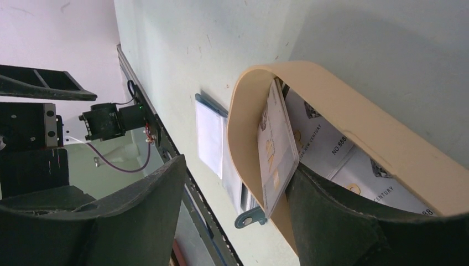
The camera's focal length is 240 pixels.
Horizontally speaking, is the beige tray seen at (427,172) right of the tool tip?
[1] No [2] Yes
[2] Yes
